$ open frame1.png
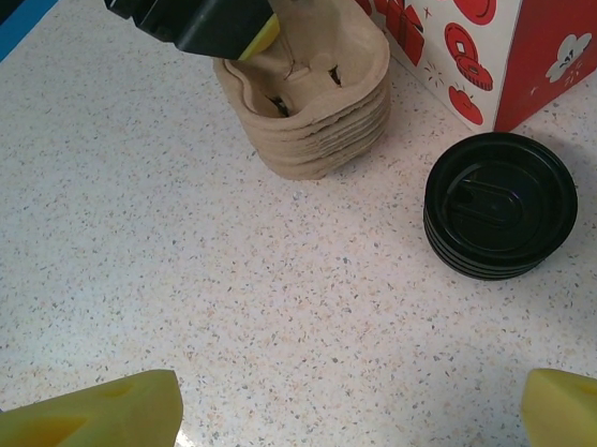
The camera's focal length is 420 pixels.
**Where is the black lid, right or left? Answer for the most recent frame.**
right

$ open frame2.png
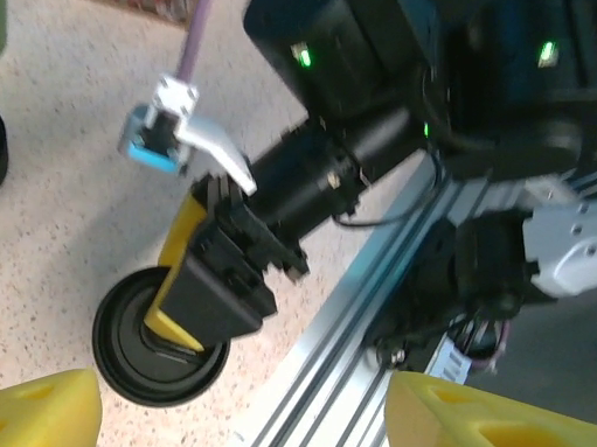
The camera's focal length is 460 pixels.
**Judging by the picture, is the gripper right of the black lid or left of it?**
right

